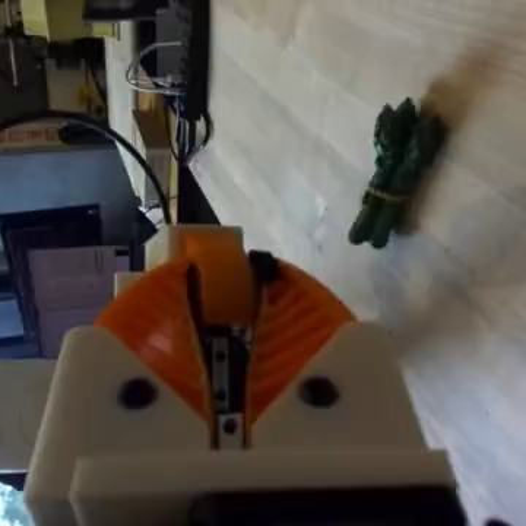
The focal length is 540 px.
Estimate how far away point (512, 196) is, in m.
0.258
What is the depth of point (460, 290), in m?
0.298
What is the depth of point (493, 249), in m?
0.273
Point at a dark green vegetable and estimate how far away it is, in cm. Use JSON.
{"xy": [395, 173], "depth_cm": 31.8}
